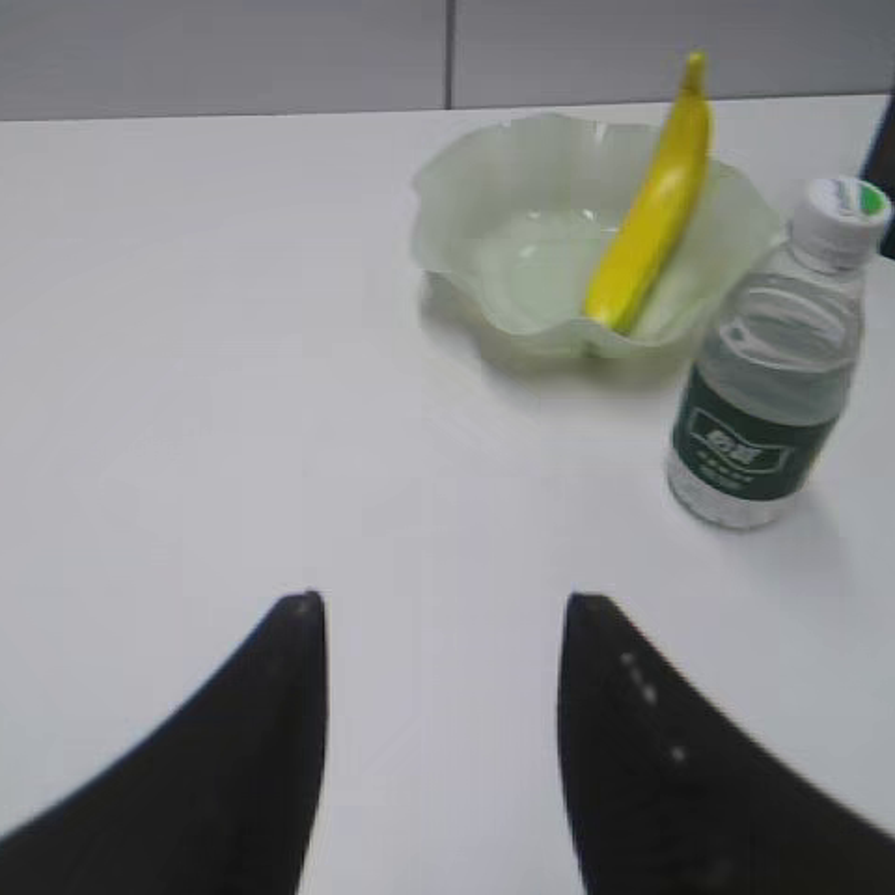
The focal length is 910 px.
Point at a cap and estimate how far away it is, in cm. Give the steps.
Position in the image: (841, 219)
Opposite edges: (802, 200), (881, 239)
Span in pixels = sqrt((881 - 802)**2 + (239 - 200)**2) = 88 px
Real span ~ 3.1 cm
Depth = focal length * real span / span in pixels = 910 * 3.1 / 88 = 32.1 cm
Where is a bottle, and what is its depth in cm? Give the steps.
Position in the image: (771, 373)
Opposite edges: (719, 317), (849, 382)
Span in pixels = sqrt((849 - 719)**2 + (382 - 317)**2) = 145 px
Real span ~ 5.7 cm
Depth = focal length * real span / span in pixels = 910 * 5.7 / 145 = 35.8 cm
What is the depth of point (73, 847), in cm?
6.6
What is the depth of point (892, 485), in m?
0.462
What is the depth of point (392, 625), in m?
0.398
